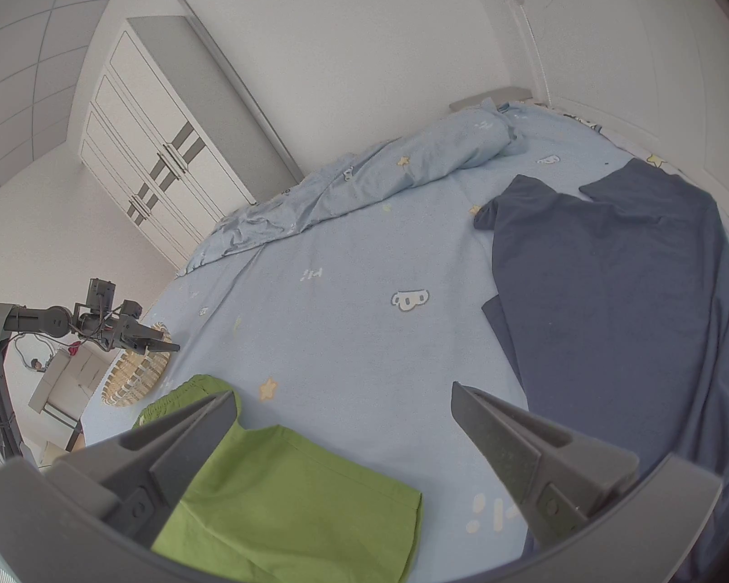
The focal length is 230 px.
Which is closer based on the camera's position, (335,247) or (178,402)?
(178,402)

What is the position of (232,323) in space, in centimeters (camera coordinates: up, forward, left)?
(-7.5, 47.7, 29.4)

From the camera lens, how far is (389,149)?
0.620 m

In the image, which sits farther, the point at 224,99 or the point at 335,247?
the point at 224,99

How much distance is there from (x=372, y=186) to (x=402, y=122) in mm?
1054

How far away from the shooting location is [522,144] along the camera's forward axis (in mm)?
438

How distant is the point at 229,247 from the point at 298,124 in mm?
1096

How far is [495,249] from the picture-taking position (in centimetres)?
29.4

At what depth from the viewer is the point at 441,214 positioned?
1.368 feet

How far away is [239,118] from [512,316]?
1.788 meters

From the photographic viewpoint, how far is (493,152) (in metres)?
0.447

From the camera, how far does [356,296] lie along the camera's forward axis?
36.6 cm

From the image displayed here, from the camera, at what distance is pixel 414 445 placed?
7.66 inches

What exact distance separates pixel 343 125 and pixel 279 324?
1466mm

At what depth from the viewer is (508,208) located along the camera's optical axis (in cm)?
29.5

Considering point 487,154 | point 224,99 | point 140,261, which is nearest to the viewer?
point 487,154

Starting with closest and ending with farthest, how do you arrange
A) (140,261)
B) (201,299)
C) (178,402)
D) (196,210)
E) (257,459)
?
(257,459) < (178,402) < (201,299) < (196,210) < (140,261)

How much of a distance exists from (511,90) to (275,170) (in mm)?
1544

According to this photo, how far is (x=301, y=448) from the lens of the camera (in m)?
0.210

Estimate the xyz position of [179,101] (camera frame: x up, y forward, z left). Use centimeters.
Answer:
(103.6, 79.6, 98.3)

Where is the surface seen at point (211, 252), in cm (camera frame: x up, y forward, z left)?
(17.0, 91.2, 68.3)

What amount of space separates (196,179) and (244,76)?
31.23 inches
